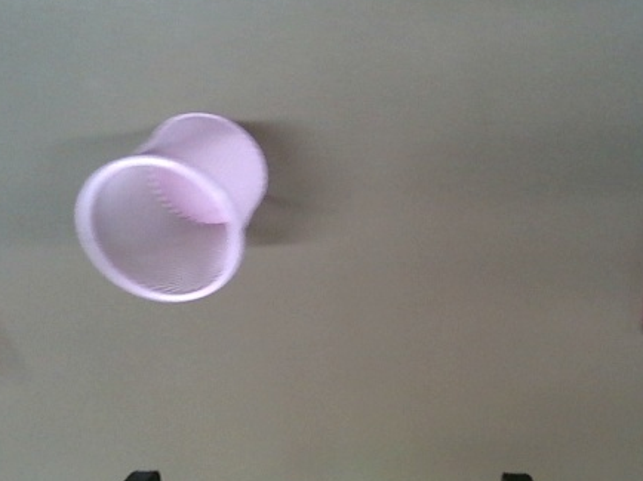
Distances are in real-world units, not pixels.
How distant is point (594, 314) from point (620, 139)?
14.1cm

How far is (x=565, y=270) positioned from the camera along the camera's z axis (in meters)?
0.42

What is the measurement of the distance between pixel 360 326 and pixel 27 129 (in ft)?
0.91

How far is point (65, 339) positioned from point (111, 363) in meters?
0.04

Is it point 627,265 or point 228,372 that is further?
point 228,372

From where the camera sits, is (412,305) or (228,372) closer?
(412,305)

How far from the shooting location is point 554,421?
49.0 centimetres

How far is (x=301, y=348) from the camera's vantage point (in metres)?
0.48

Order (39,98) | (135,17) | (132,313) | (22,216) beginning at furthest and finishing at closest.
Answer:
(132,313), (22,216), (39,98), (135,17)

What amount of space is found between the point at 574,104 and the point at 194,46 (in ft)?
0.80

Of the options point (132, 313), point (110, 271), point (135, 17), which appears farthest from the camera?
point (132, 313)

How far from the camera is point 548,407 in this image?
1.585ft

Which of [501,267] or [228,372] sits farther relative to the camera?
[228,372]

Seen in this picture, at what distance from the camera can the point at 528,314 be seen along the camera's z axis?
0.44 metres

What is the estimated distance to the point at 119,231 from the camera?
364 mm

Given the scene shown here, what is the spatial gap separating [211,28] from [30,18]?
0.11m

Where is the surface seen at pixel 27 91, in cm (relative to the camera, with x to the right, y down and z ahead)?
(-19.2, -9.7, 40.0)

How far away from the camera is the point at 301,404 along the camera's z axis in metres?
0.51

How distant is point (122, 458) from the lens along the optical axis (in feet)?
1.83

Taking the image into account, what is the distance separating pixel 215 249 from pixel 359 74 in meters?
0.15

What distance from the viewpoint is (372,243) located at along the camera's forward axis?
426 mm

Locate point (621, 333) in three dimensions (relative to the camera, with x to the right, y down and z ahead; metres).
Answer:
(0.243, 0.075, 0.442)

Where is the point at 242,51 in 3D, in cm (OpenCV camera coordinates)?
(-4.9, -11.7, 37.4)
